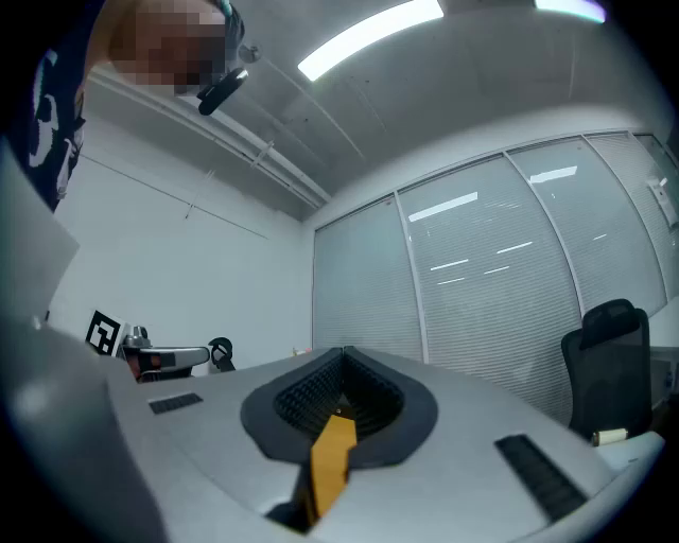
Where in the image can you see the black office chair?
[609,360]

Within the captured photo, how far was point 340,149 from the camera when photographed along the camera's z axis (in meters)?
2.099

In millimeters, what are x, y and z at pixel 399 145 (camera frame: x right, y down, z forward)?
(675, -1431, 1530)

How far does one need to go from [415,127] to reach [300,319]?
103.41 inches

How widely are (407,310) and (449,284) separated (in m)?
0.340

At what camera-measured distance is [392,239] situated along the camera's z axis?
1326mm

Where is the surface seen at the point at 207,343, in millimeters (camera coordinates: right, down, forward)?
(-1044, 580, 970)

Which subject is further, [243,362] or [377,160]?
[377,160]

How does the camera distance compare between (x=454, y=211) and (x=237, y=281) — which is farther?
(x=237, y=281)

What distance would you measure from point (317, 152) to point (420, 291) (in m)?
2.405

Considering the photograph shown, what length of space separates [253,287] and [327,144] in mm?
2238

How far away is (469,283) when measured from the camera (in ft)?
2.882

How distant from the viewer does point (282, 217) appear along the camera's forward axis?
196.0 cm

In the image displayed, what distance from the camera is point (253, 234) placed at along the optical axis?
5.137 ft

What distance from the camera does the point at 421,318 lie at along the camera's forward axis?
101.0 cm

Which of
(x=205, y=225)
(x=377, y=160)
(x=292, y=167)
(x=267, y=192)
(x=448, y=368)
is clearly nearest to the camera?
(x=448, y=368)

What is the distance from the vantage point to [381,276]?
4.252 feet

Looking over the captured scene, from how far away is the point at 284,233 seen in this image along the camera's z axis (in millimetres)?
1908
